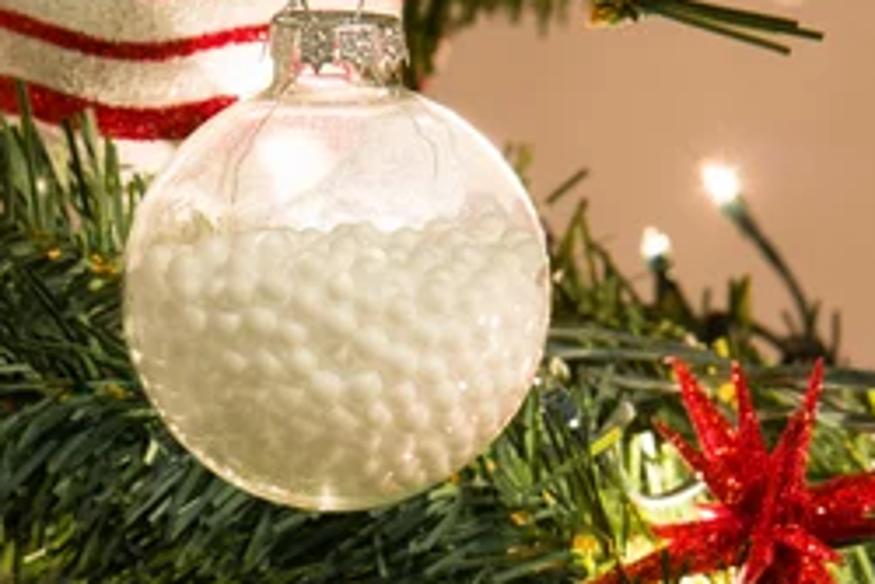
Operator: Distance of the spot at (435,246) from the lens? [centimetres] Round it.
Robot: 49
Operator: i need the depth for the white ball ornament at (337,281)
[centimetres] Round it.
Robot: 49
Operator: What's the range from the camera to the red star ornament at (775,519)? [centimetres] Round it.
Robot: 53
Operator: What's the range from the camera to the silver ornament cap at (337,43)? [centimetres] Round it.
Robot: 51
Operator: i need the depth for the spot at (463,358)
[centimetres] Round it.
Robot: 49
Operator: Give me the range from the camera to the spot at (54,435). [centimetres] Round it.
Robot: 55
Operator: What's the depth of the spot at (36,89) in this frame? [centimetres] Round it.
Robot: 59
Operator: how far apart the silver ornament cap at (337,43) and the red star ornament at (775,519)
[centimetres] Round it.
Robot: 9
